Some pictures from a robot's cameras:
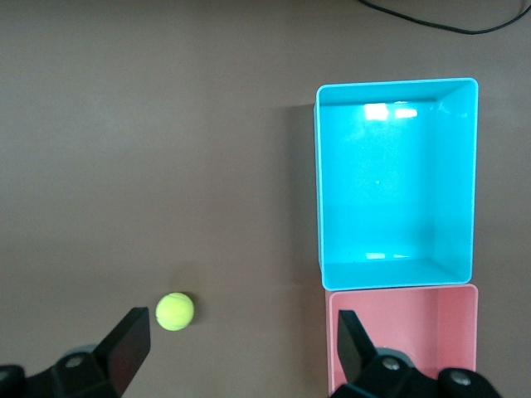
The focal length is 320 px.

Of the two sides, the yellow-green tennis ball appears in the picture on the left.
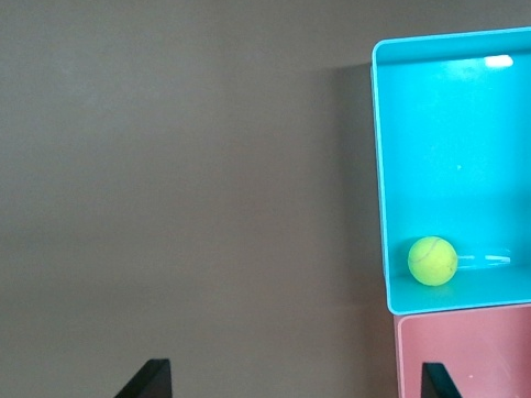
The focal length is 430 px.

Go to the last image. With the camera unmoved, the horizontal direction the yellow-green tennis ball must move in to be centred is left.
